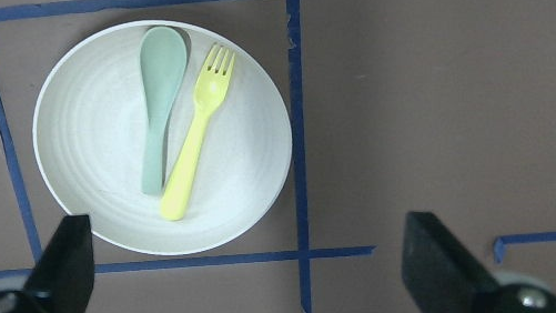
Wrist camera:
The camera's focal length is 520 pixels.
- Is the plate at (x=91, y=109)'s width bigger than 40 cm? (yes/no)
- No
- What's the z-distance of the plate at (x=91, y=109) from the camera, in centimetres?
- Somewhere near 41.0 cm.
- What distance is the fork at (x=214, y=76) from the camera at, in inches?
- It's about 15.3 in away.
